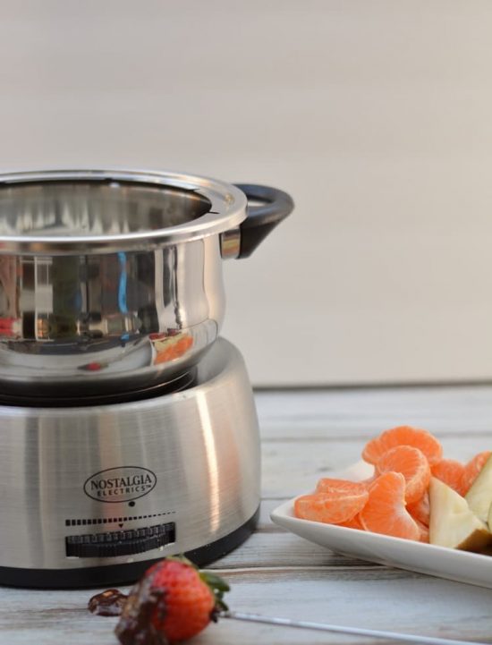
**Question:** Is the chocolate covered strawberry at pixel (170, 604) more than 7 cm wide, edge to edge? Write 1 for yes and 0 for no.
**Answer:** 0

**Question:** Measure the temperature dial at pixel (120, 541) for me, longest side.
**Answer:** 4.9 cm

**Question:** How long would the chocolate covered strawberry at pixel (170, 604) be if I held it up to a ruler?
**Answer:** 4.7 cm

